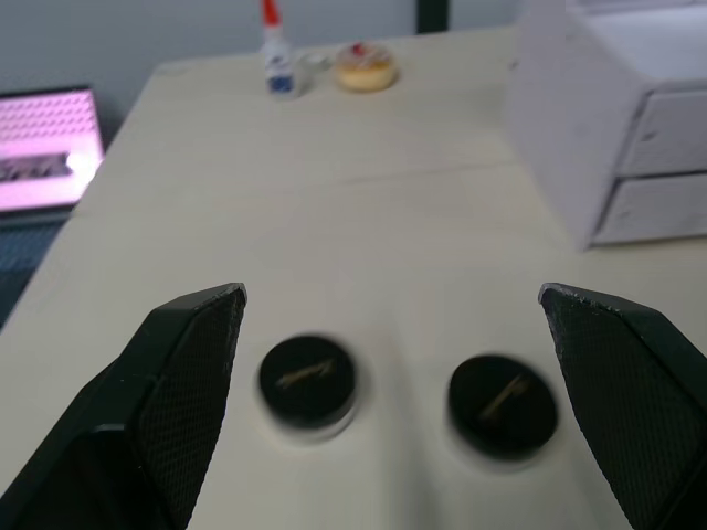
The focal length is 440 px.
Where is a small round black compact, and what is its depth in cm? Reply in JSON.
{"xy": [502, 405], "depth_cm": 20.1}
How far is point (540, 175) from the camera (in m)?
0.36
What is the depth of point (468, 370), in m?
0.21
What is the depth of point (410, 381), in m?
0.24
